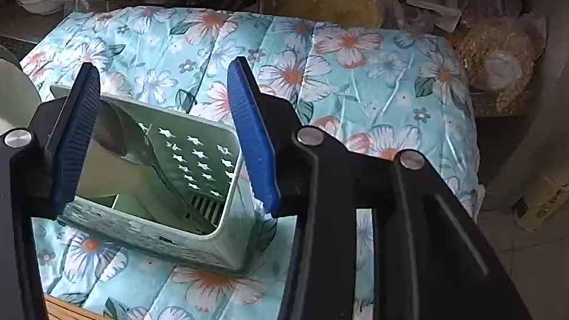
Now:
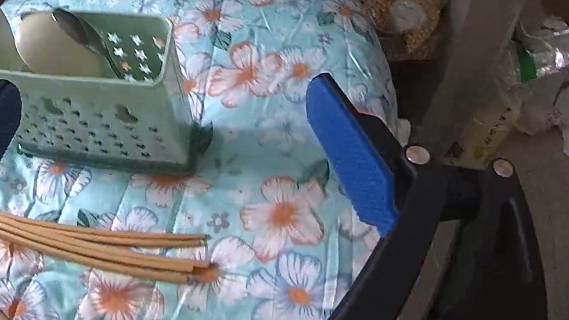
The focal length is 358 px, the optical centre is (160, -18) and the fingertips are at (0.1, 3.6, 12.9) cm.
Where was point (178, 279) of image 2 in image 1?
out of view
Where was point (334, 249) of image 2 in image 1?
out of view
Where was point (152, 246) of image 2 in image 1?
out of view
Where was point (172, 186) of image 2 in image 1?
[218, 287]
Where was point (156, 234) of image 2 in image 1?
out of view
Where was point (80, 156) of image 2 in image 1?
[117, 238]
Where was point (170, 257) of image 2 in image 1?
out of view
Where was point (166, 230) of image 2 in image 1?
out of view
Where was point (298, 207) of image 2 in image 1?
out of view
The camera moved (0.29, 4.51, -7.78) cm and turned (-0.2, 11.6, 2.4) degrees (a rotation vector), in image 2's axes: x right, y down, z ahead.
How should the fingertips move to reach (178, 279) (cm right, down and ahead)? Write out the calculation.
Same point in image 1: out of view, so can't triangulate
Depth by eye: about 19.1 cm
Right of the camera: about 1.3 cm
Down from the camera: about 21.4 cm
Offset = (right, down, depth) - fingertips = (1.3, 21.4, 19.1) - (0.1, 3.6, 12.9) = (1.2, 17.8, 6.2) cm
Between the fingers? no
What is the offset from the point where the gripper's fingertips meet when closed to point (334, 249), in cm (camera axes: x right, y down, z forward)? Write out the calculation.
Same point in image 1: out of view, so can't triangulate
Depth by eye: about 18.0 cm
Right of the camera: about 12.4 cm
Down from the camera: about 19.1 cm
Offset = (right, down, depth) - fingertips = (12.4, 19.1, 18.0) - (0.1, 3.6, 12.9) = (12.3, 15.5, 5.1) cm
Between the fingers? no
